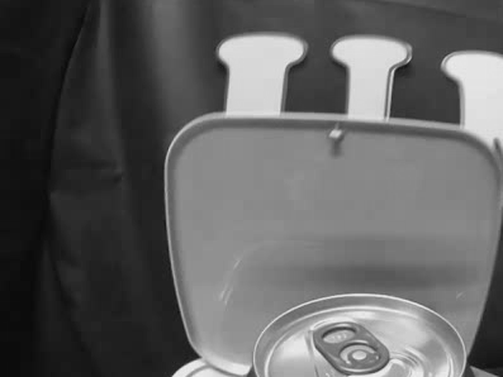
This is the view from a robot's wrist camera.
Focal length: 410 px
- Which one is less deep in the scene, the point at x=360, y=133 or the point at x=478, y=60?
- The point at x=360, y=133 is nearer the lens.
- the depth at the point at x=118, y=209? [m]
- 0.708 meters or so.
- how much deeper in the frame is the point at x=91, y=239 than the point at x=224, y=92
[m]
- Looks like 0.106 meters.
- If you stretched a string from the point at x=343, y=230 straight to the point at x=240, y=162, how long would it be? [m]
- Estimated: 0.064 meters.
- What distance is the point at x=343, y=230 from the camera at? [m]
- Maybe 0.197 meters.
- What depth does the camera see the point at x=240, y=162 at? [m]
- Roughly 0.196 meters.
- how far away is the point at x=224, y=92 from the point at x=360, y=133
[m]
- It comes to 0.467 meters.
